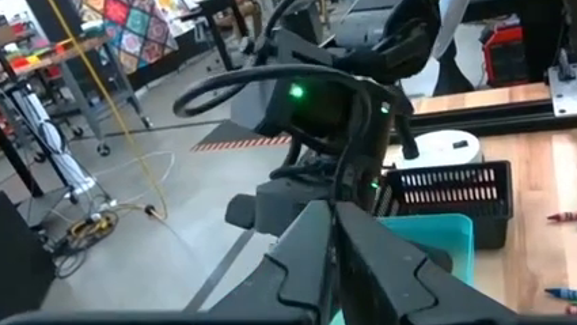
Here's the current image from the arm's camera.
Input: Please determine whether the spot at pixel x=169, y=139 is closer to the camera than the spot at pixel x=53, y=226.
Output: Nope.
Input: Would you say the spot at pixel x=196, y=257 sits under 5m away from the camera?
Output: Yep.
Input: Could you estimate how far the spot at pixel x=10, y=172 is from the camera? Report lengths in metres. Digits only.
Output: 4.13
